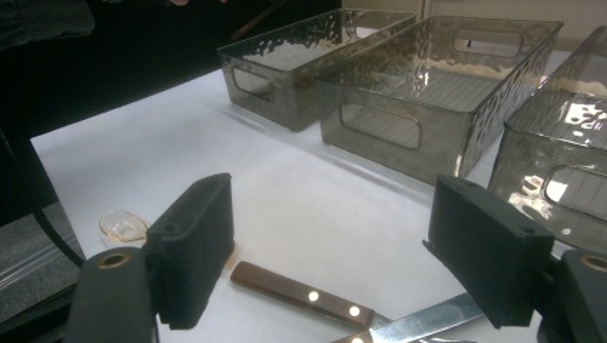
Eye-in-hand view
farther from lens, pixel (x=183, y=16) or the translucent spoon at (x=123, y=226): pixel (x=183, y=16)
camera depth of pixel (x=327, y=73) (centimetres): 31.9
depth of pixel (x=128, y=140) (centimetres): 40.9
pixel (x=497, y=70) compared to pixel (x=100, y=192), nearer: pixel (x=100, y=192)
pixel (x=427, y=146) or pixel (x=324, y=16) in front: pixel (x=427, y=146)
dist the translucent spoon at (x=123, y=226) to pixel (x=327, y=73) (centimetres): 24.3
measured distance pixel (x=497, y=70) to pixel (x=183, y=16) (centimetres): 107.6
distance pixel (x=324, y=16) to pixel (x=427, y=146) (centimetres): 37.1
